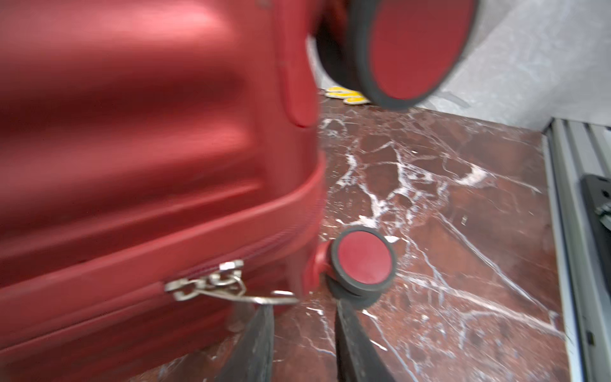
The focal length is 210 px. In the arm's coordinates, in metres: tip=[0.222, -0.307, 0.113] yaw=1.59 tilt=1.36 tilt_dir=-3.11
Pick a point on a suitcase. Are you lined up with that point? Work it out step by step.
Suitcase: at (162, 159)
Where the gripper would land if it went straight down: (312, 378)
Offset right in the image ≈ -0.042 m
Offset up in the image ≈ 0.017 m
Image right, in the arm's axes = (cos(yaw), sin(yaw)) = (cos(1.59), sin(1.59)) = (-0.019, 1.000)
Image up, in the arm's axes = (-sin(yaw), cos(yaw)) = (-1.000, -0.019)
Move = offset right × image right + offset up × image up = -0.042 × (-0.019, 1.000) + 0.017 × (-1.000, -0.019) = (-0.016, -0.042) m
Goal = tip + move = (0.222, -0.307) + (-0.016, -0.042) = (0.206, -0.349) m
Length of the move = √((-0.016)² + (-0.042)²) = 0.045 m
Lined up (within 0.02 m)? 0.045 ≥ 0.02, so no
